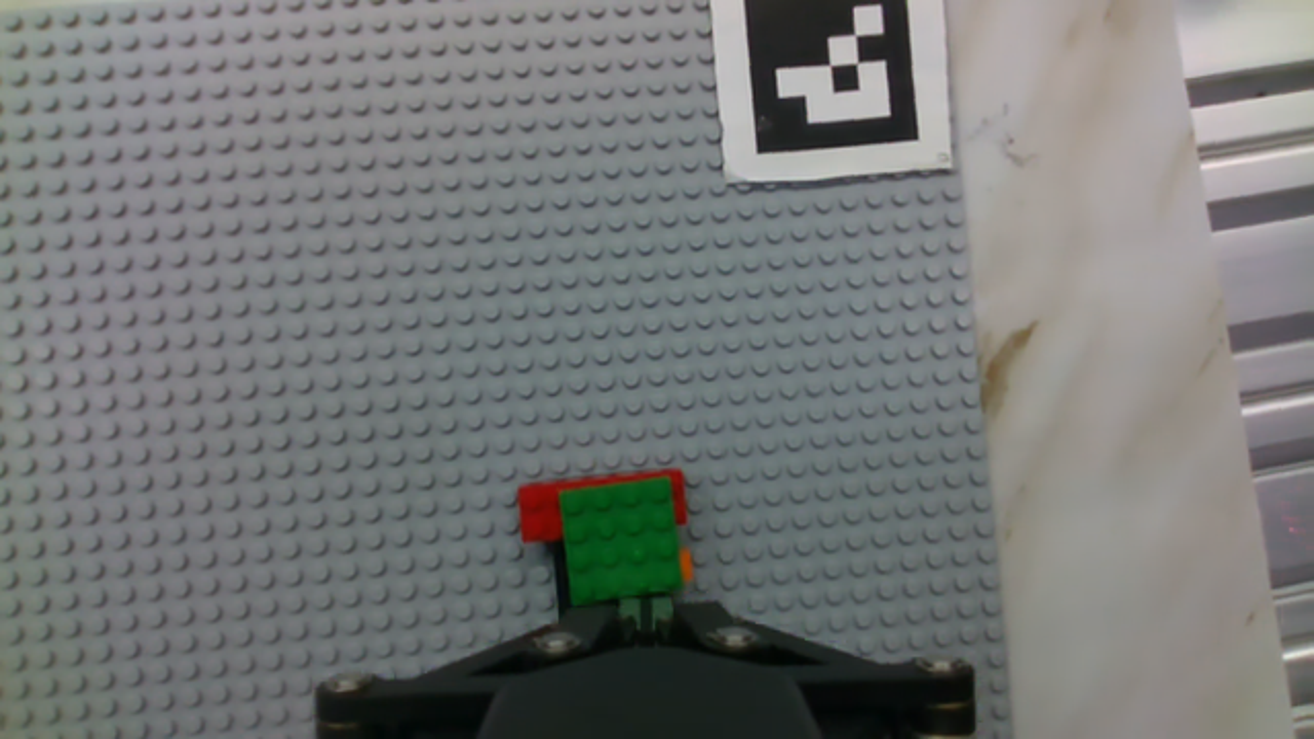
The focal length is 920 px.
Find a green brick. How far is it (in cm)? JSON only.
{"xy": [619, 516], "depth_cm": 26.2}
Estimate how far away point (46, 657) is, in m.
0.27
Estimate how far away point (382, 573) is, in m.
0.27
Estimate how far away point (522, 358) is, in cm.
27.7
